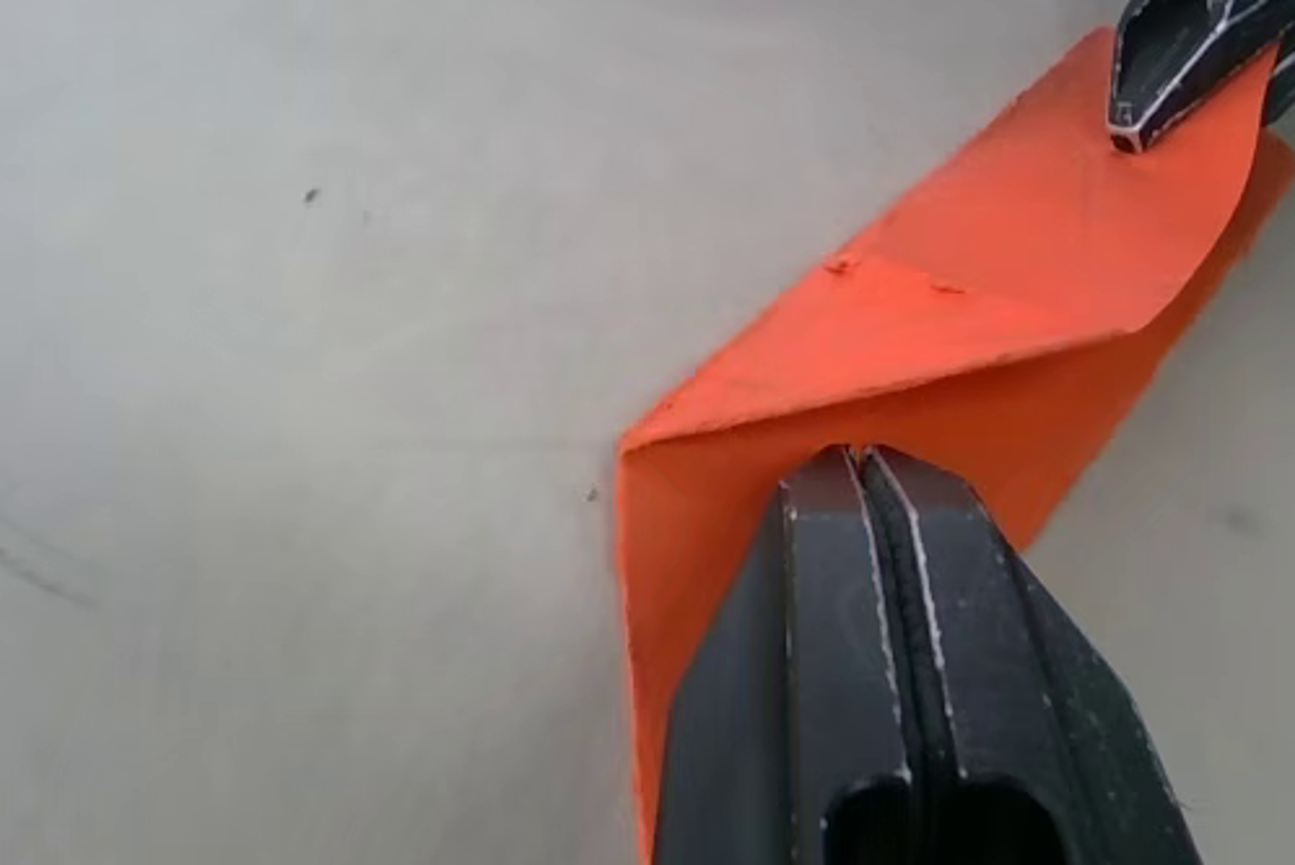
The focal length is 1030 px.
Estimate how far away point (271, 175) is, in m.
0.128
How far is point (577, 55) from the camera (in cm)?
14.9
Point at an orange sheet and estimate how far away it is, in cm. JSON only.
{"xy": [990, 328], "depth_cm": 11.7}
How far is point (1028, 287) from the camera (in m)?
0.123
